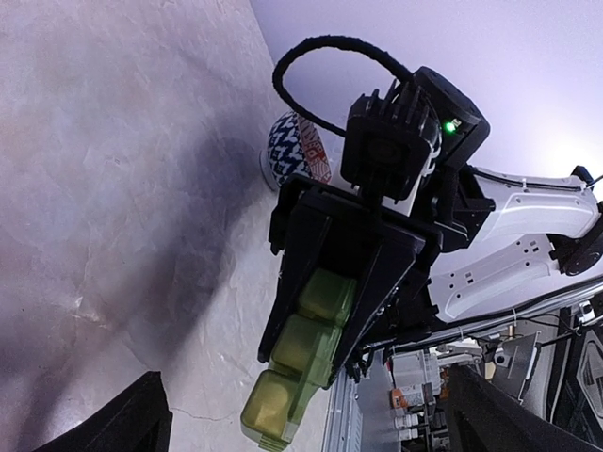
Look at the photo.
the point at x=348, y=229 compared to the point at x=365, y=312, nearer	the point at x=365, y=312
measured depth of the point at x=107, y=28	6 in
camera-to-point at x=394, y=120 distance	4 in
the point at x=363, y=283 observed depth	6 in
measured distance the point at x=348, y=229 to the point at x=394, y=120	3 in
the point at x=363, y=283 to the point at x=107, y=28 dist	8 in
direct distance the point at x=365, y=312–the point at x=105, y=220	5 in
